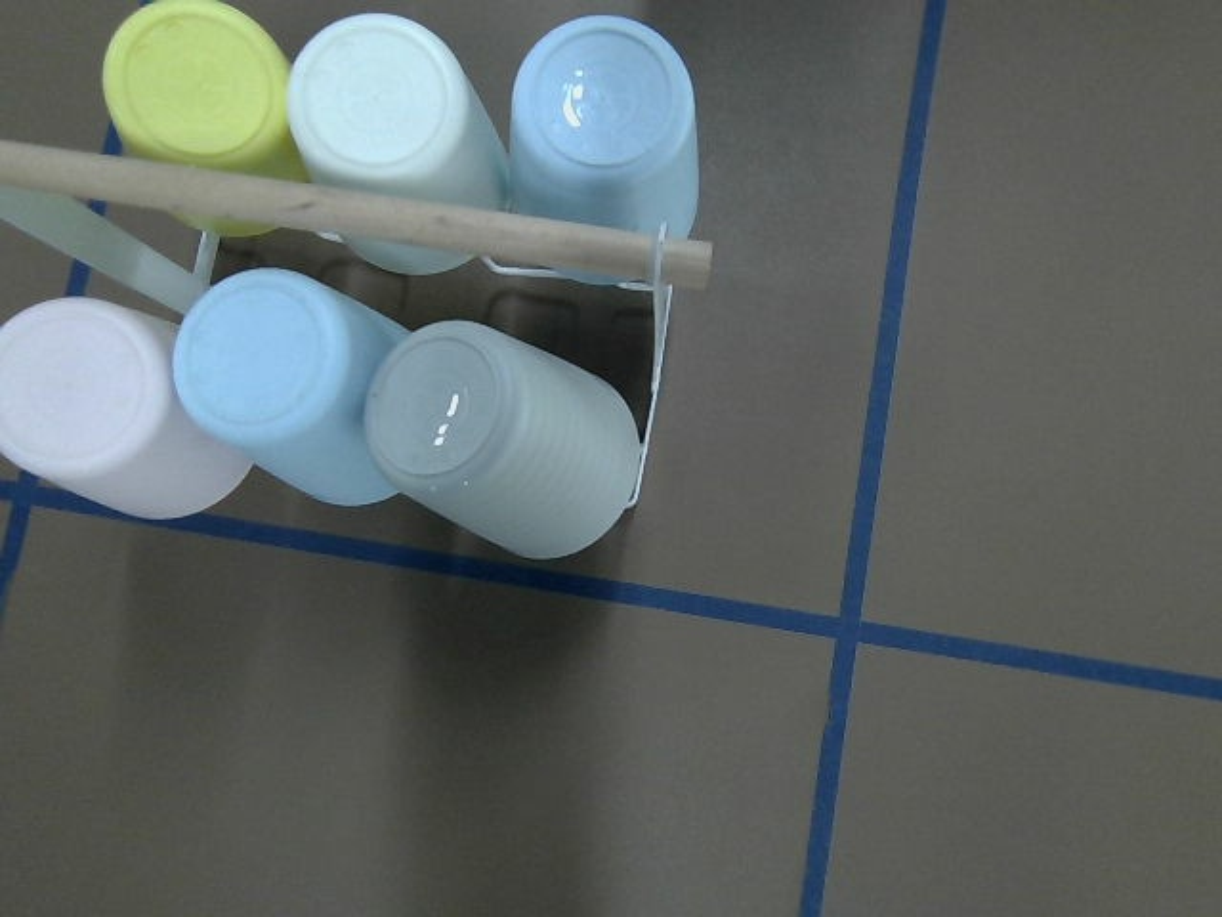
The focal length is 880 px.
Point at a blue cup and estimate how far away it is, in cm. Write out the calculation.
Position in the image: (277, 354)
Endpoints: (260, 465), (344, 296)
Apparent size = sqrt((344 - 260)**2 + (465 - 296)**2) = 189 px
True size ~ 5.9 cm
Distance from the camera = focal length * true size / apparent size = 880 * 5.9 / 189 = 27.5 cm
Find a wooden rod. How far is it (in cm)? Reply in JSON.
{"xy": [176, 190], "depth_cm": 25.9}
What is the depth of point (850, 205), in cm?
43.2
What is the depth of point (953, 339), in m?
0.42
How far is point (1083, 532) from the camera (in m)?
0.41
